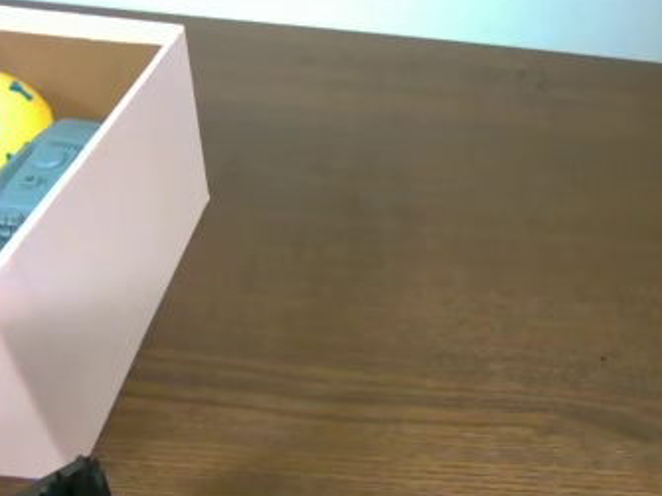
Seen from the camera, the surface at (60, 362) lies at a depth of 23.3 cm.
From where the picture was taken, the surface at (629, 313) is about 32.4 cm away.
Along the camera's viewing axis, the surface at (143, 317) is 30.7 cm out.
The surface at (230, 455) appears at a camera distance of 26.4 cm.
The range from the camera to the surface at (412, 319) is 32.0 cm.
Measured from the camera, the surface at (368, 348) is 30.5 cm away.
